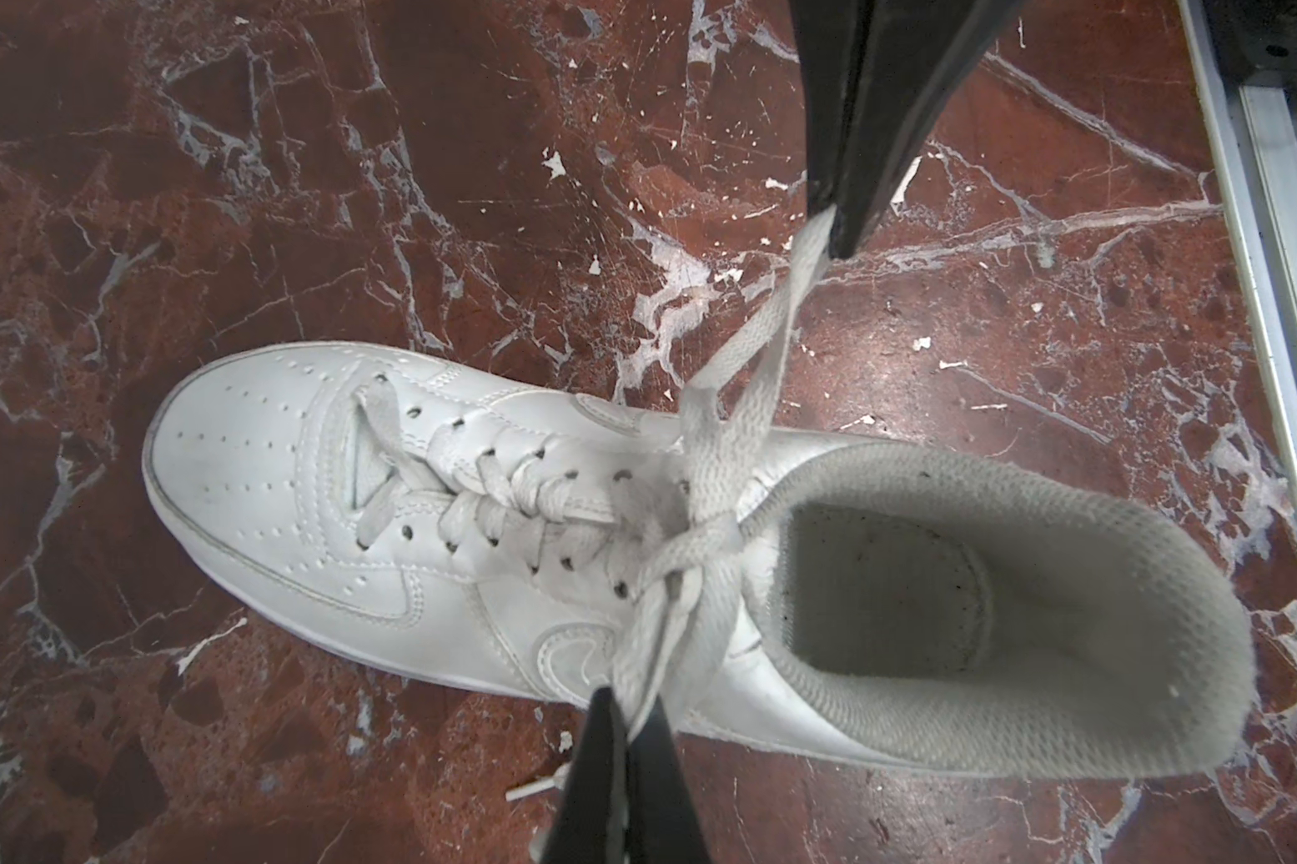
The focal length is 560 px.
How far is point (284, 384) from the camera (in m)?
0.174
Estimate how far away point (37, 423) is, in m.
0.220
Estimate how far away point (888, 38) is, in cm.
9.5
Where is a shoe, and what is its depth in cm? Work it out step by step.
Location: (407, 502)
Opposite edges: (170, 395), (1189, 537)
Size in pixels = sqrt((1189 - 170)^2 + (537 - 395)^2) = 1029 px
Physical size: about 26.3 cm
Depth = focal length * physical size / size in pixels = 560 * 26.3 / 1029 = 14.3 cm
